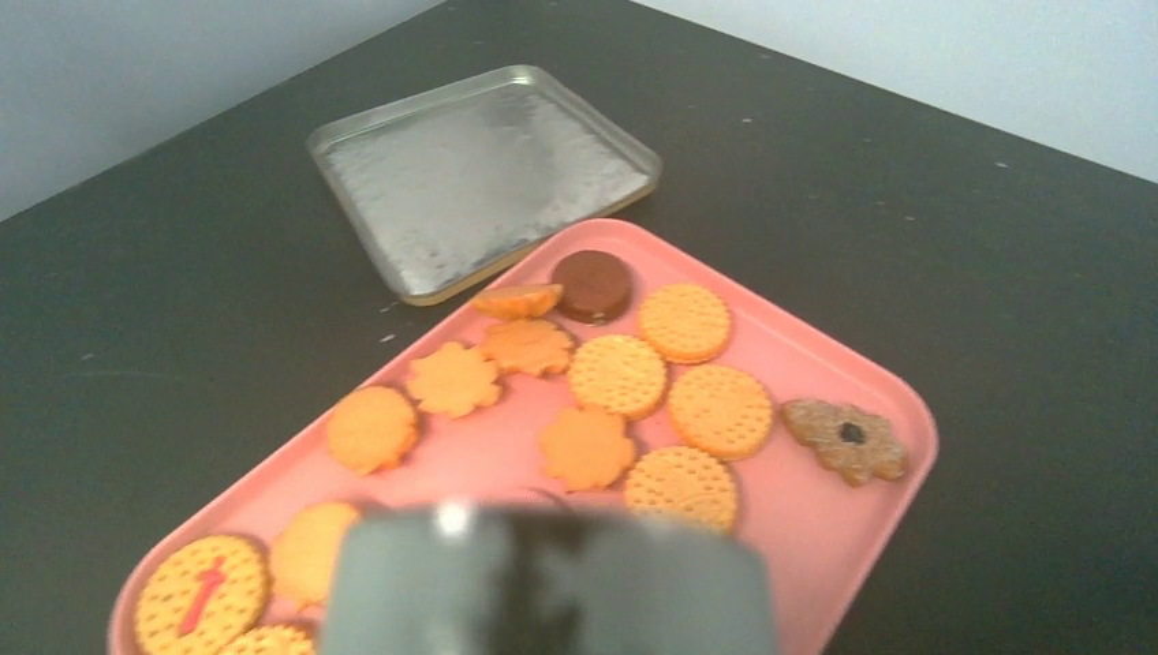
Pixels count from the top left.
**How must the tray seen at <464, 169> translate in the camera frame (left/right, up/down, forward/back) to arrive where the orange cookie seen at <686, 317> is? Round it.**
13 centimetres right, then 10 centimetres down, then 9 centimetres back

**Does the orange cookie come in narrower than 3 centimetres?**
no

